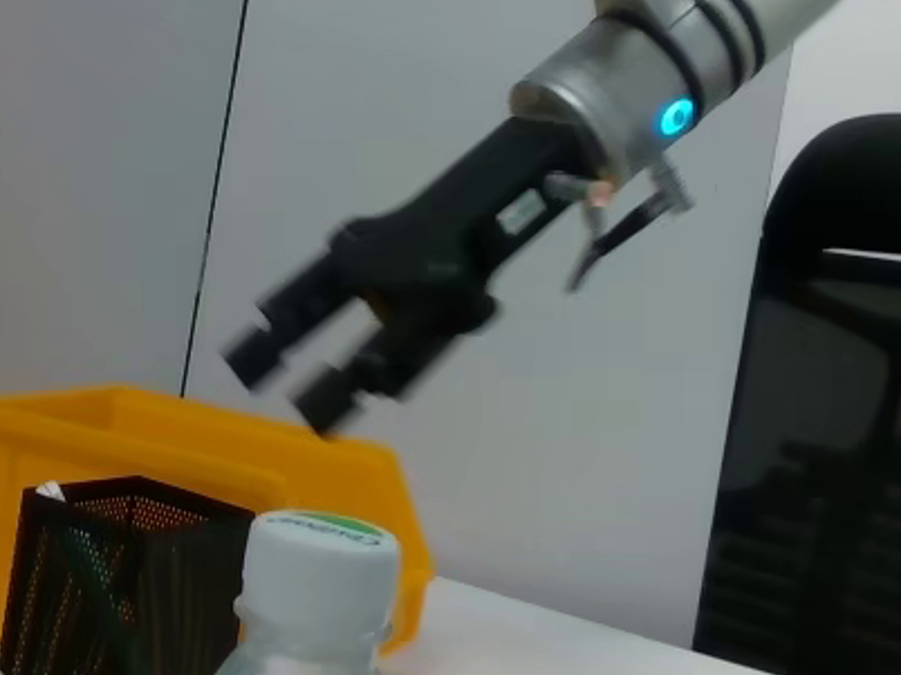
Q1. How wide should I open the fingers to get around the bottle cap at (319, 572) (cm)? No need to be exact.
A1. 3 cm

